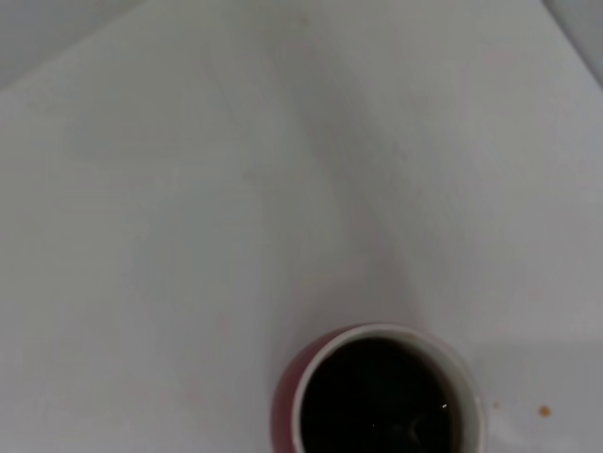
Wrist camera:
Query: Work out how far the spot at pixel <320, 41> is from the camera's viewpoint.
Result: It's roughly 15.3 inches from the lens.
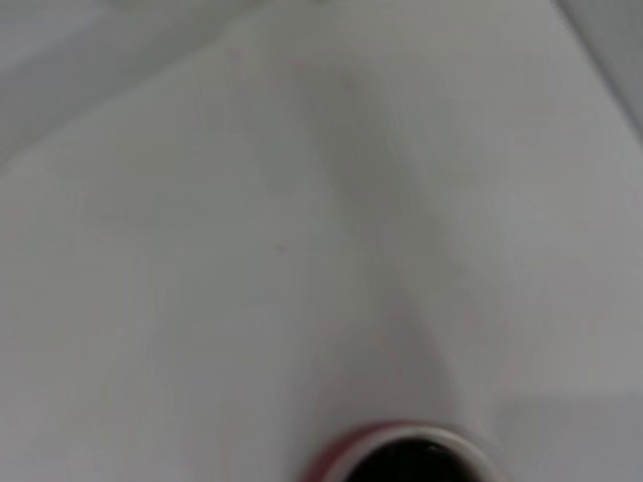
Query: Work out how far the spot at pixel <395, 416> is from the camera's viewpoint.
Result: It's roughly 12.8 inches from the lens.
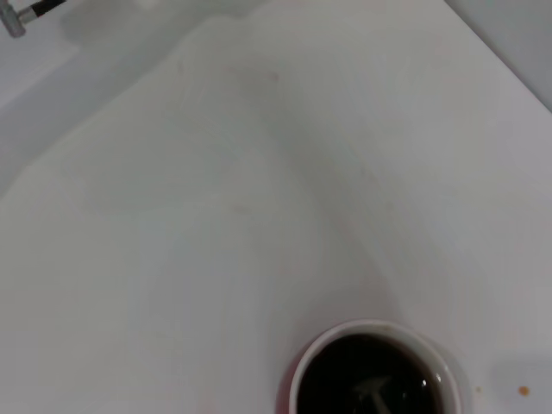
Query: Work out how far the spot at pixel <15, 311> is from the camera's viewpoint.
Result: It's roughly 13.5 inches from the lens.
